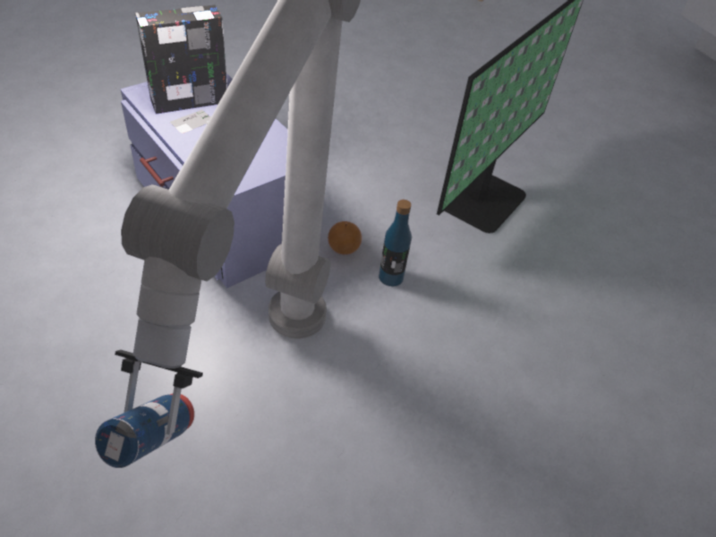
Operator: Is the monitor seen at column 502, row 119 at less than 3 ft from the camera?
Robot: Nope
Operator: Give me the range from the camera to the box seen at column 183, row 57. No need to be exact. Tell me briefly.
Robot: Roughly 5 ft from the viewpoint.
Operator: The bottle seen at column 396, row 247 — depth? No need to be exact. Tell me briefly.
Robot: Looks like 5 ft.
Operator: Next: the surface at column 43, row 55 or the jar seen at column 140, row 430, which is closer to the camera? Tell me briefly.
Robot: The jar seen at column 140, row 430, it seems.
Operator: Ranking the surface at column 518, row 190 and the surface at column 337, row 234 by distance from the camera, which comes out farther? Tell me briefly.
Robot: The surface at column 518, row 190 is farther.
Operator: The monitor seen at column 502, row 119 to the jar seen at column 140, row 430, how far? No need to be exact. Tell me briefly.
Robot: approx 4 ft
Operator: What's the z-distance of the surface at column 205, row 107 from the camera? No need to be exact. Tell me briefly.
Robot: Its depth is about 5 ft.
Operator: Does the camera see the surface at column 710, row 276 at a greater distance than the surface at column 330, row 81?
Robot: Yep
